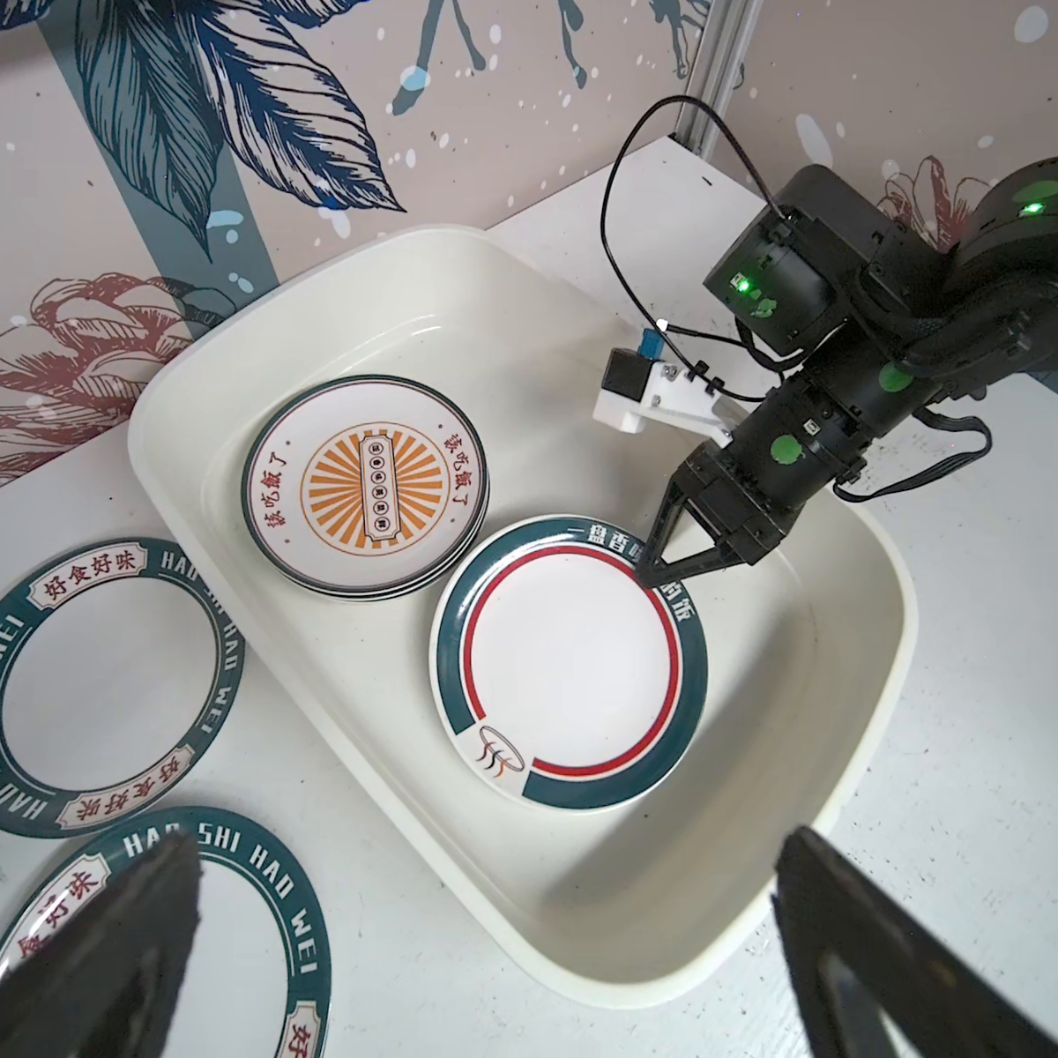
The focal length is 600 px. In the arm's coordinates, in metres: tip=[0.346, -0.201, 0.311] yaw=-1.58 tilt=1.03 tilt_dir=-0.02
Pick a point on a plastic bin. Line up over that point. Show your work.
Plastic bin: at (787, 697)
Where the gripper would land: (467, 902)
Offset right in the picture ≈ 0.216 m
Offset up in the picture ≈ 0.111 m
Picture right, in the arm's axes = (cos(yaw), sin(yaw)) = (cos(-1.58), sin(-1.58)) = (-0.009, -1.000)
Picture up, in the arm's axes = (-sin(yaw), cos(yaw)) = (1.000, -0.009)
Move = offset right × picture right + offset up × picture up = 0.216 × (-0.009, -1.000) + 0.111 × (1.000, -0.009) = (0.109, -0.217) m
Goal = tip + move = (0.346, -0.201) + (0.109, -0.217) = (0.455, -0.418) m
Length of the move = √(0.109² + (-0.217)²) = 0.243 m
Lined up already (within 0.02 m)? 0.243 ≥ 0.02, so no
